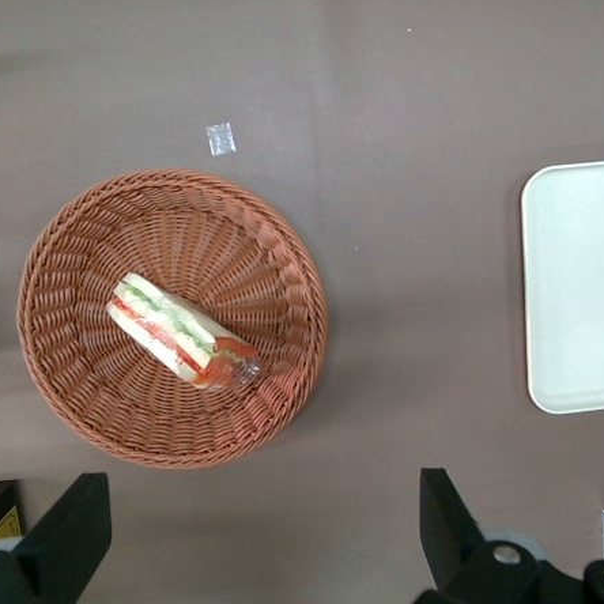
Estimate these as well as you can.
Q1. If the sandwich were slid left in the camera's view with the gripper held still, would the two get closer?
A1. no

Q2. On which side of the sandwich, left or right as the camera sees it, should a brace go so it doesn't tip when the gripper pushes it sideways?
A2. left

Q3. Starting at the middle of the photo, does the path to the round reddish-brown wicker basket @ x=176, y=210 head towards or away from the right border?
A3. away from

